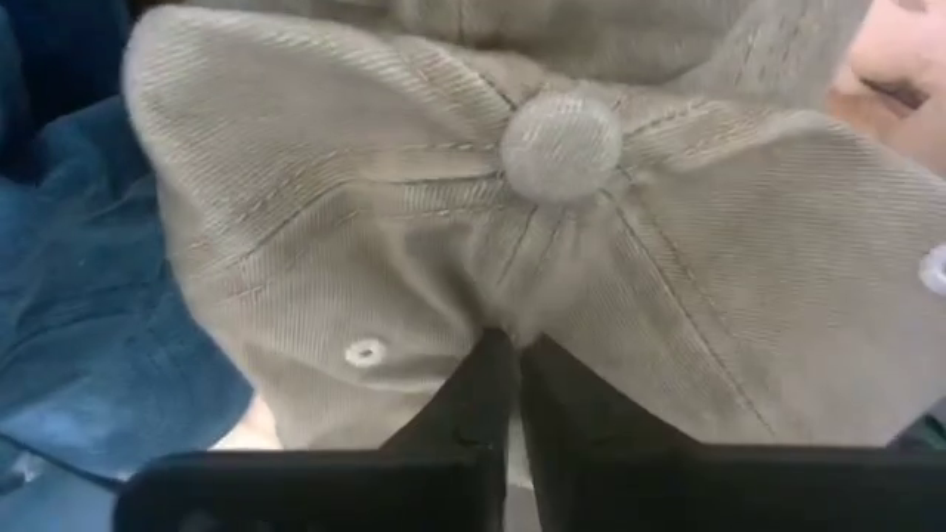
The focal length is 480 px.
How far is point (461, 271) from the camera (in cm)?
10.2
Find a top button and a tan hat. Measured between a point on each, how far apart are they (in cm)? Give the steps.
Top button: pixel (559, 148), depth: about 8.6 cm
Tan hat: pixel (424, 191), depth: about 9.3 cm
Gap in the image plane: about 2.6 cm
Depth gap = 9.3 - 8.6 = 0.7 cm
Straight-line distance = sqrt(gap in the image plane^2 + depth gap^2) = sqrt(2.6^2 + 0.7^2) = 2.7 cm
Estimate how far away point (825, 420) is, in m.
0.105
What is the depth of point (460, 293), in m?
0.104
